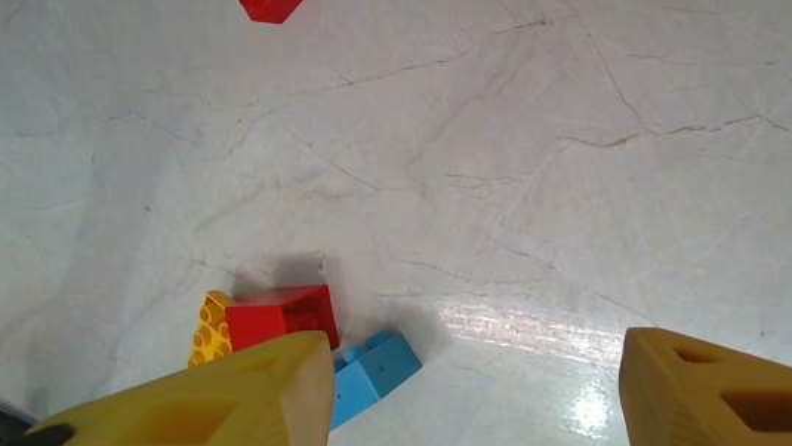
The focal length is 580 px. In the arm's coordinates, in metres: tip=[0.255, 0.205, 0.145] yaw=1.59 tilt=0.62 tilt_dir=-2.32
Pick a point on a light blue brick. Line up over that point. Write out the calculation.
Light blue brick: pixel (372, 371)
Going straight down, the gripper lands at: (640, 224)
Gap right in the image ≈ -0.104 m
Gap up in the image ≈ -0.066 m
Image right, in the arm's axes = (cos(yaw), sin(yaw)) = (cos(1.59), sin(1.59)) = (-0.019, 1.000)
Image up, in the arm's axes = (-sin(yaw), cos(yaw)) = (-1.000, -0.019)
Move = gap right × image right + gap up × image up = -0.104 × (-0.019, 1.000) + (-0.066) × (-1.000, -0.019) = (0.068, -0.103) m
New position = tip + move = (0.255, 0.205) + (0.068, -0.103) = (0.323, 0.102) m
Distance to move = √(0.068² + (-0.103)²) = 0.123 m
Lined up already (within 0.02 m)? 0.123 ≥ 0.02, so no
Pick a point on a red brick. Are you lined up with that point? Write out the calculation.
Red brick: pixel (283, 316)
Going straight down, the gripper lands at: (640, 224)
Gap right in the image ≈ -0.150 m
Gap up in the image ≈ -0.049 m
Image right, in the arm's axes = (cos(yaw), sin(yaw)) = (cos(1.59), sin(1.59)) = (-0.019, 1.000)
Image up, in the arm's axes = (-sin(yaw), cos(yaw)) = (-1.000, -0.019)
Move = gap right × image right + gap up × image up = -0.150 × (-0.019, 1.000) + (-0.049) × (-1.000, -0.019) = (0.052, -0.149) m
New position = tip + move = (0.255, 0.205) + (0.052, -0.149) = (0.307, 0.056) m
Distance to move = √(0.052² + (-0.149)²) = 0.158 m
Lined up (within 0.02 m)? 0.158 ≥ 0.02, so no
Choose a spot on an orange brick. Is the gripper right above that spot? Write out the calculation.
Orange brick: pixel (210, 331)
Going straight down, the gripper lands at: (640, 224)
Gap right in the image ≈ -0.214 m
Gap up in the image ≈ -0.071 m
Image right, in the arm's axes = (cos(yaw), sin(yaw)) = (cos(1.59), sin(1.59)) = (-0.019, 1.000)
Image up, in the arm's axes = (-sin(yaw), cos(yaw)) = (-1.000, -0.019)
Move = gap right × image right + gap up × image up = -0.214 × (-0.019, 1.000) + (-0.071) × (-1.000, -0.019) = (0.075, -0.213) m
New position = tip + move = (0.255, 0.205) + (0.075, -0.213) = (0.330, -0.008) m
Distance to move = √(0.075² + (-0.213)²) = 0.226 m
Lined up (within 0.02 m)? 0.226 ≥ 0.02, so no
